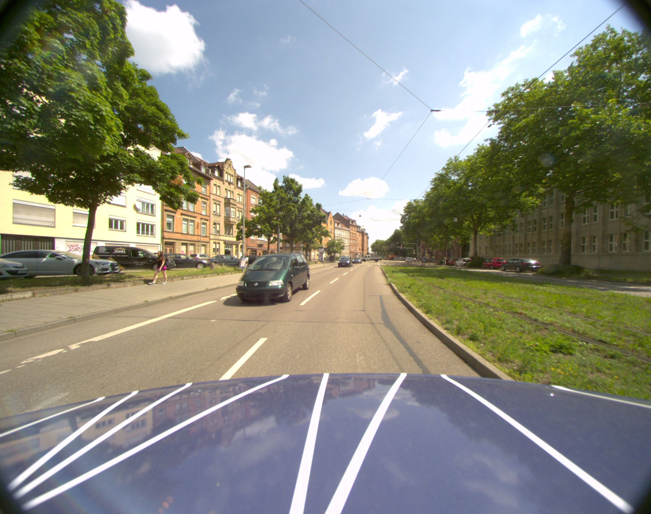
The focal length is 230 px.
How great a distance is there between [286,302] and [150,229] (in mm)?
30322

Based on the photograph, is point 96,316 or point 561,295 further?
point 561,295

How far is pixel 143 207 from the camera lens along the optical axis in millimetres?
28353

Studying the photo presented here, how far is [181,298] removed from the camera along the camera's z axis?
29.6 feet

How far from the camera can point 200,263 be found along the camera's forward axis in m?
19.2

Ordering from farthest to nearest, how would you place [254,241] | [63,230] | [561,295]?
1. [254,241]
2. [63,230]
3. [561,295]

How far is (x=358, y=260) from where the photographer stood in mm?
50220

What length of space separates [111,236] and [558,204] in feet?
183

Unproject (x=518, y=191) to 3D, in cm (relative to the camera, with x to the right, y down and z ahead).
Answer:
(1665, -591, 1983)

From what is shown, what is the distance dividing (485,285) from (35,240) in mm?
33159

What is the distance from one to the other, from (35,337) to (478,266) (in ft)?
133

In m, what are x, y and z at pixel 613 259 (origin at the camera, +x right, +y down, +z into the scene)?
(30.08, 0.02, 24.01)

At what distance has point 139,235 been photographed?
2747 centimetres

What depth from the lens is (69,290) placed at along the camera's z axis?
8220 mm

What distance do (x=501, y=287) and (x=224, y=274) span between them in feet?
53.2

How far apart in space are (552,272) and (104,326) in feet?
91.1

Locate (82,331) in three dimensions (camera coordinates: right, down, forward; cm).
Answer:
(-574, 169, 537)

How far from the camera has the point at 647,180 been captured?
1362cm

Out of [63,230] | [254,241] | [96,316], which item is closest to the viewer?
[96,316]

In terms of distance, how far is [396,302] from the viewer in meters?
8.00

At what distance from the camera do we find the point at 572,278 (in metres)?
16.7

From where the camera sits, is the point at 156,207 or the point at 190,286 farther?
the point at 156,207

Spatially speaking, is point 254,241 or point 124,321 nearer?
point 124,321
